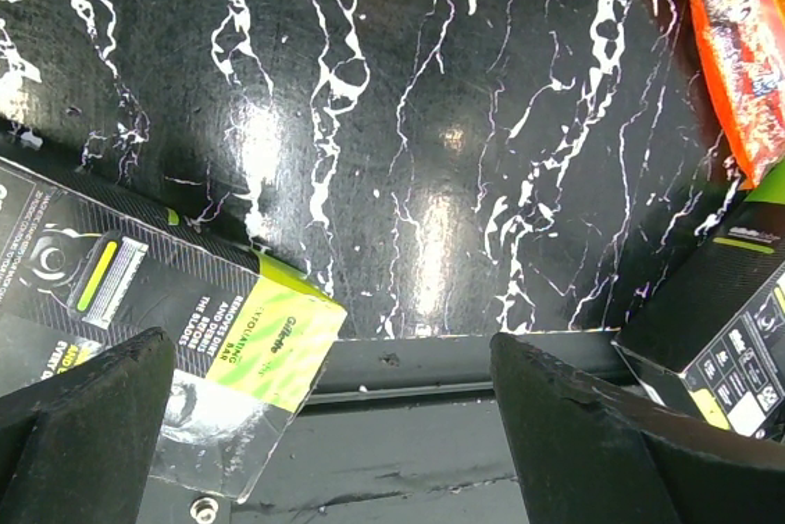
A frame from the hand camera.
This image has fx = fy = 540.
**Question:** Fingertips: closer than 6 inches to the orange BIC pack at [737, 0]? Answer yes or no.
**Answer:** no

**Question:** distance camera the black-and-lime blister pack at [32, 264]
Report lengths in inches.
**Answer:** 7.2 inches

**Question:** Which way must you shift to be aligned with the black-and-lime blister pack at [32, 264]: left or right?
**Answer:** left

